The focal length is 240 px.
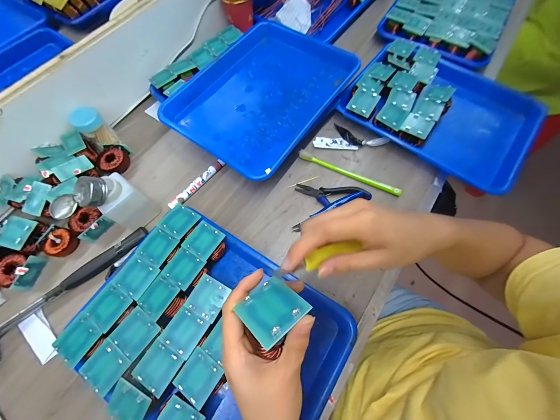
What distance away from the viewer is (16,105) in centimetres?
35.7

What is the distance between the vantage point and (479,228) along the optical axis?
0.297 m

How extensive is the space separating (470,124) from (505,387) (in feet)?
1.678

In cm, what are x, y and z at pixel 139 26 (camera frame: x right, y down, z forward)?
(-26.0, -34.0, 44.2)

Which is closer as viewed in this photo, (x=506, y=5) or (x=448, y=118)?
(x=448, y=118)

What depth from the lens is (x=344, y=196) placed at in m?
0.403

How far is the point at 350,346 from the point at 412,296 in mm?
253

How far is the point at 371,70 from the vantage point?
18.69 inches

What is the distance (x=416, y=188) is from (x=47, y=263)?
2.062ft

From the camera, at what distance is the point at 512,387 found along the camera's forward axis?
194mm

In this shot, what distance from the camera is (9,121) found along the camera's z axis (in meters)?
0.359

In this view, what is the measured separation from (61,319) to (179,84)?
439 mm

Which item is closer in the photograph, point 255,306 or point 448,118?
point 255,306

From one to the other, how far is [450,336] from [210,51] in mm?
669

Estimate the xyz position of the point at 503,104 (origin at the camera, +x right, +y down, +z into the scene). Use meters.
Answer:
(0.472, -0.223, 0.503)

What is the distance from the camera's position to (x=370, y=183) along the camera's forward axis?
419 mm

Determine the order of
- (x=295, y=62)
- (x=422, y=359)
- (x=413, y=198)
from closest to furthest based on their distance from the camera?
(x=422, y=359)
(x=413, y=198)
(x=295, y=62)

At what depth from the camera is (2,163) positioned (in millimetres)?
374

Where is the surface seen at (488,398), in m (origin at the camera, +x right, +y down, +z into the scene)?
(0.174, 0.157, 0.199)

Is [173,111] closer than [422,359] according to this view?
No

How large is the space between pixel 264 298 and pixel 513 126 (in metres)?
0.637

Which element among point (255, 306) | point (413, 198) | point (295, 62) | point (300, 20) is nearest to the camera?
point (255, 306)

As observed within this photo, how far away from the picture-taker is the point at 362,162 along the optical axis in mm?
446
